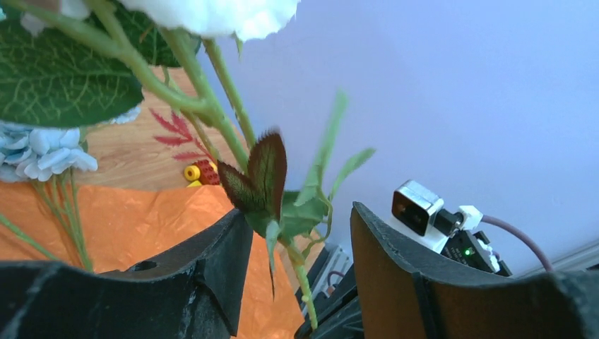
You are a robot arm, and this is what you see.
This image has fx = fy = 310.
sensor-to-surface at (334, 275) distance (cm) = 75
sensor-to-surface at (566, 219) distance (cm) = 65
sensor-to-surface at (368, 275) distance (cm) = 10
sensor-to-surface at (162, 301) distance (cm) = 5
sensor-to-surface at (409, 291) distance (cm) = 6
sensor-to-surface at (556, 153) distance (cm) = 63
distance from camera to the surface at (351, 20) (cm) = 71
